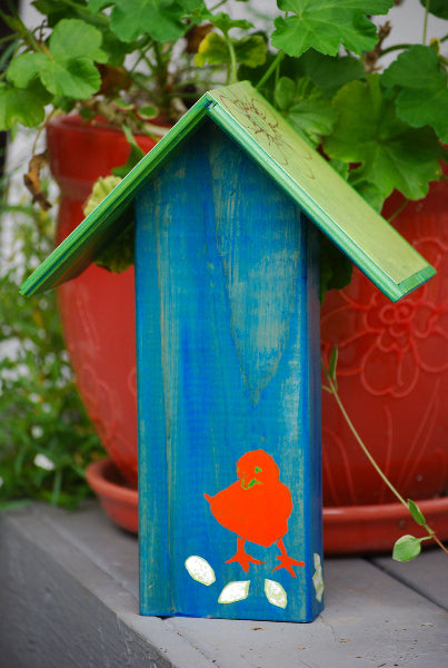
Q: Please report the distance between the lens and the surface at [282, 477]. Tell me briefly.
A: Close to 28.2 inches.
Q: the depth at the birdhouse @ [231, 350]? Tell me briefly.
A: Somewhere near 28.2 inches.
Q: How far into the scene is the red clay pot @ [97, 293], counting from the camera? Tell me briefly.
A: Around 34.6 inches.
Q: Please determine how far apart the red clay pot @ [97, 293] and the birdhouse @ [231, 350] are. Tell me briefly.
A: Straight line: 7.4 inches.
Q: What is the depth value of the surface at [335, 92]? Tell me briefly.
A: Estimated at 31.9 inches.
Q: How much is the distance from the surface at [96, 168] to the surface at [282, 477]? Tell me briefly.
A: Around 10.5 inches.
